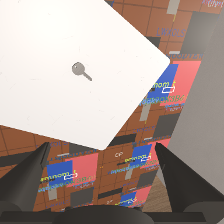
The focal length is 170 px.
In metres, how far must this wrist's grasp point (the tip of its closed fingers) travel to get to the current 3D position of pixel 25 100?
0.203

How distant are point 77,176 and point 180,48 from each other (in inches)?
15.46

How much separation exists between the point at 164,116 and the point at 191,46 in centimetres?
17.5

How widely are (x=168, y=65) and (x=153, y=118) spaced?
0.138 m

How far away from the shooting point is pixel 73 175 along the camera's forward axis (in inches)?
17.22

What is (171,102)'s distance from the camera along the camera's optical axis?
430 millimetres

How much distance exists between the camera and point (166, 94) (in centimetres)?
40.8

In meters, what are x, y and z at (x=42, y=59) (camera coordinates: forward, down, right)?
(0.260, -0.083, -0.109)

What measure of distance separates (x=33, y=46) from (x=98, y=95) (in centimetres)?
14.3

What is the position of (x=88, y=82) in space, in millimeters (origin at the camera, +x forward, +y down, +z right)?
(311, -56, -44)

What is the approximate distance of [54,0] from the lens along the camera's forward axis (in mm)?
227

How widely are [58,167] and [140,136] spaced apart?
22.4 cm

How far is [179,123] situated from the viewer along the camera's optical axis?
79.7 cm

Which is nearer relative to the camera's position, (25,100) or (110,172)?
(25,100)

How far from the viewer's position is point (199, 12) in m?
0.325

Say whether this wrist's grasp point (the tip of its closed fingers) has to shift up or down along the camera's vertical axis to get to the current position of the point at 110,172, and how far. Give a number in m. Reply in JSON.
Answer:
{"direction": "down", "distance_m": 0.151}

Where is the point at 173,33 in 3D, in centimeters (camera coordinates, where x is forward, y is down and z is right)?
(32.7, -14.9, 11.7)

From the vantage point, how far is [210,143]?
0.661 meters

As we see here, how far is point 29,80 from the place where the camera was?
0.268 metres

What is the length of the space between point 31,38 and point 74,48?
0.065 meters

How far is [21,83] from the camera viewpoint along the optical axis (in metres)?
0.267
